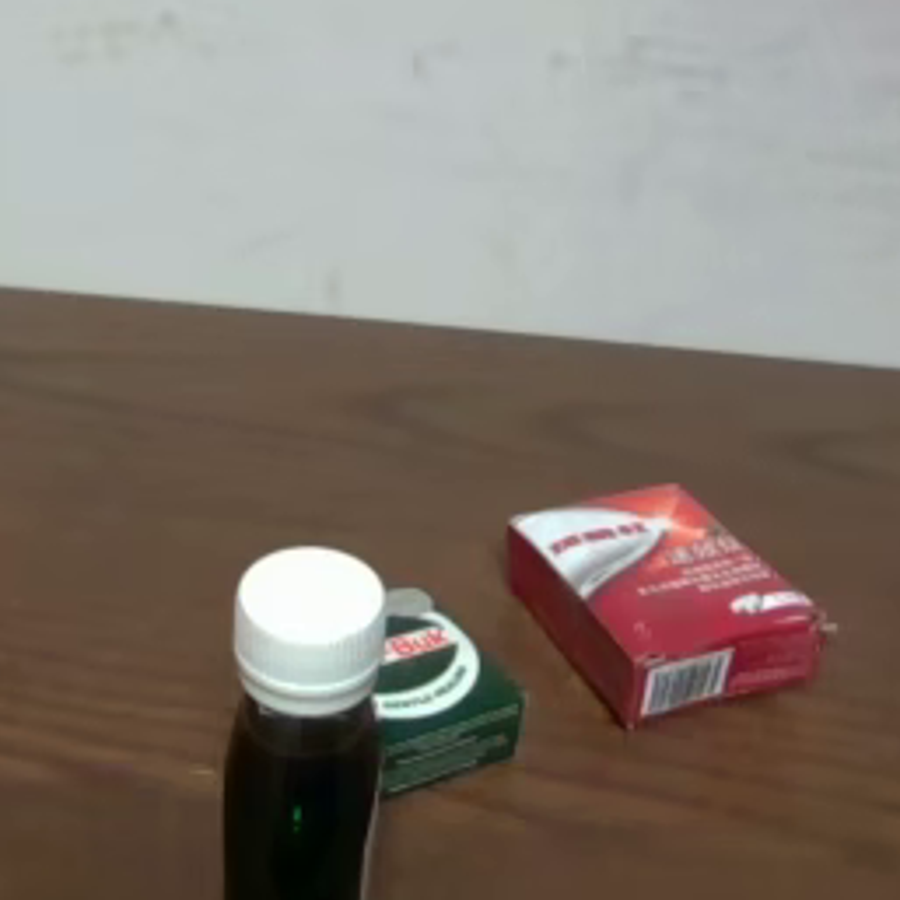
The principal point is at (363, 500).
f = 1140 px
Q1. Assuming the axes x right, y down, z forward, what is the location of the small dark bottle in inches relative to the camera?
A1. [-0.4, 0.8, 8.4]

